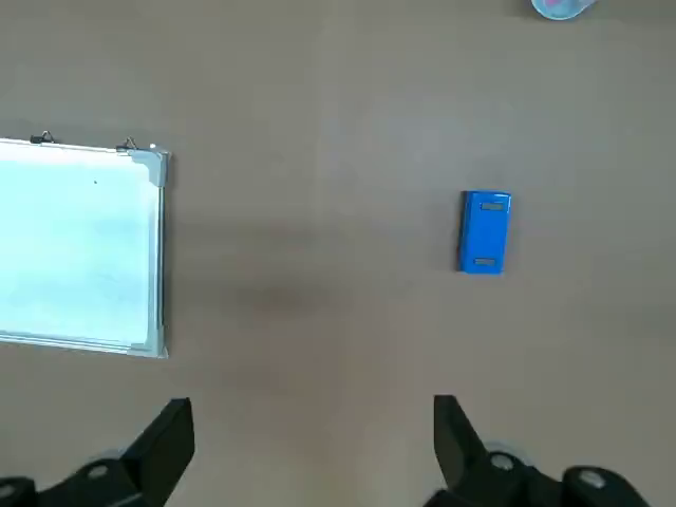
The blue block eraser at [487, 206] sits 17 in from the gripper's fingertips.
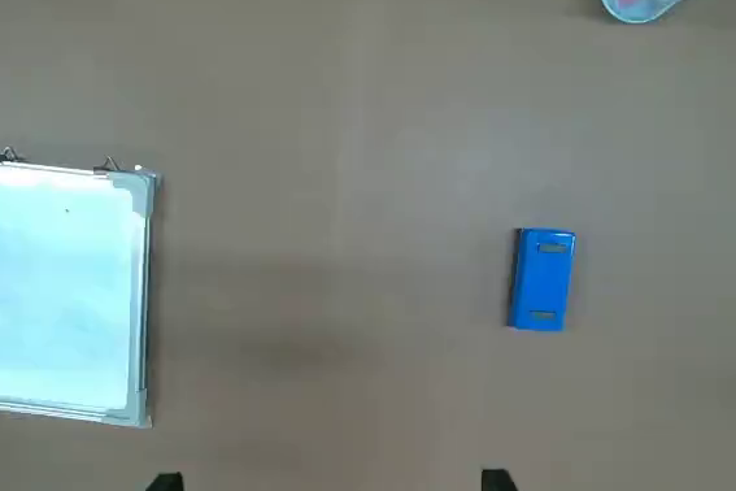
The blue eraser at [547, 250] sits 17 in from the gripper's fingertips.
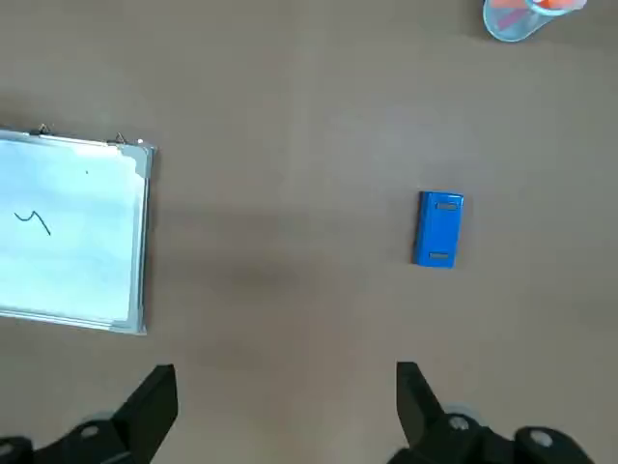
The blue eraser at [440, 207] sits 17 in from the gripper's fingertips.
